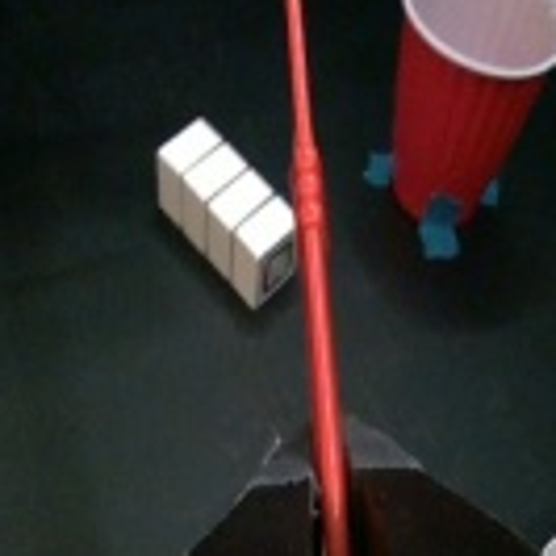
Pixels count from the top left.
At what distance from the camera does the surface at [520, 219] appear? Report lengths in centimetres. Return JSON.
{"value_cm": 48.2}
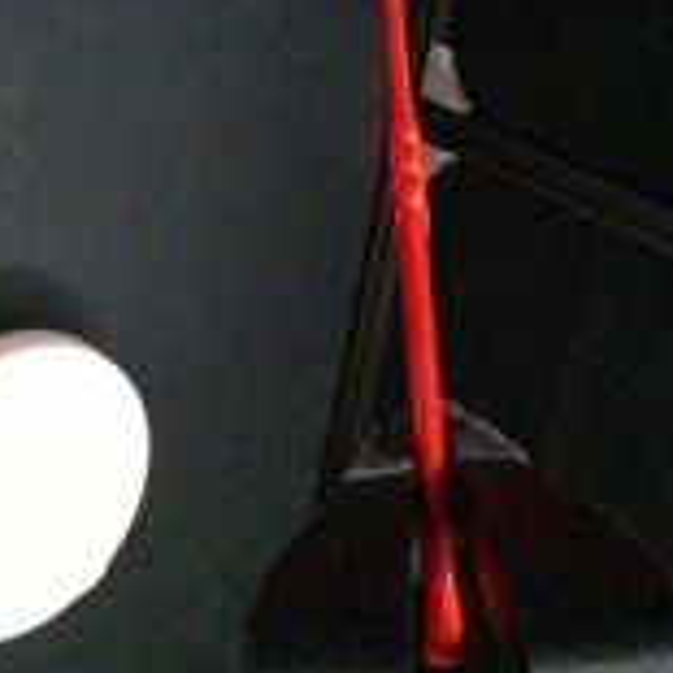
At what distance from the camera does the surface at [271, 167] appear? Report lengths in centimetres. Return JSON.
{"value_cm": 41.7}
